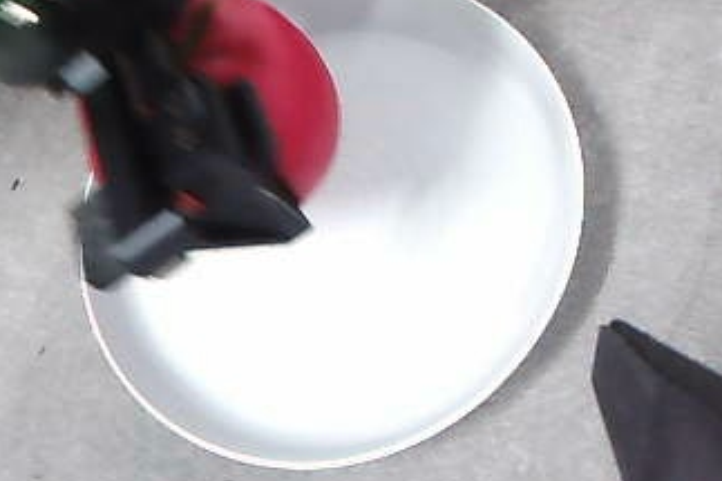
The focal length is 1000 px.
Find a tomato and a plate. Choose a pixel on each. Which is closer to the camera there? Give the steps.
Tomato: pixel (273, 86), depth ≈ 28.6 cm
Plate: pixel (452, 256), depth ≈ 34.1 cm
Compare the depths: 28.6 < 34.1
Closer to the camera: tomato
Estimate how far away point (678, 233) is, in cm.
32.0
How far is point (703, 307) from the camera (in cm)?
30.8
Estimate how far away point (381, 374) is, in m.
0.333
